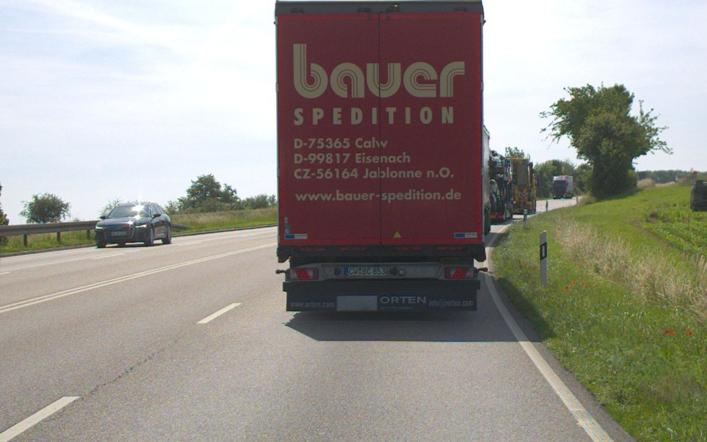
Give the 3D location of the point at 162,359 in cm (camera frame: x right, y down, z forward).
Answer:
(-181, 130, 1637)

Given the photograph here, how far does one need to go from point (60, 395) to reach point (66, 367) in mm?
2267

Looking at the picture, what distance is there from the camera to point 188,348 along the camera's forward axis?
1765 centimetres

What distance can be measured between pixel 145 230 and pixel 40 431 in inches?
1881

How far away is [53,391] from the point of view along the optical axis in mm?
13791

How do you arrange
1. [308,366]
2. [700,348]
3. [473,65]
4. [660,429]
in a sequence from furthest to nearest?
[473,65]
[700,348]
[308,366]
[660,429]

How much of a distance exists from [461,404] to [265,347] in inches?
207

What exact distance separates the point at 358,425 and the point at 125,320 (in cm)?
1040

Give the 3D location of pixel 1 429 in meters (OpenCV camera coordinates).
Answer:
(-2.33, 1.37, 11.49)

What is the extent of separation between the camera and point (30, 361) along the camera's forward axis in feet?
53.4

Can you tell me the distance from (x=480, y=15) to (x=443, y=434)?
405 inches

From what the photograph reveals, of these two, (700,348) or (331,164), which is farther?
(331,164)

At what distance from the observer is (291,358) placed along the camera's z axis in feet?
54.2

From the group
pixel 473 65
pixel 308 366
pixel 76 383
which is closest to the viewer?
pixel 76 383

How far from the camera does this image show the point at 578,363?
15.8 m

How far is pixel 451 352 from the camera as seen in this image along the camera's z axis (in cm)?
1717

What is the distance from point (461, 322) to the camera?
69.3 ft

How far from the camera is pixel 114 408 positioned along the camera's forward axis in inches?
497

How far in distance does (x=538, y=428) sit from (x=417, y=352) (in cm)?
557

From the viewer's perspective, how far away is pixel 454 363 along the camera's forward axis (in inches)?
627

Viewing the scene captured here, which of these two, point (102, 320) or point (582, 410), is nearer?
point (582, 410)

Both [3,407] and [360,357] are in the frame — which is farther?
[360,357]

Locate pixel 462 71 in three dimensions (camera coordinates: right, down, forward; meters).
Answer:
(1.31, -1.79, 20.78)
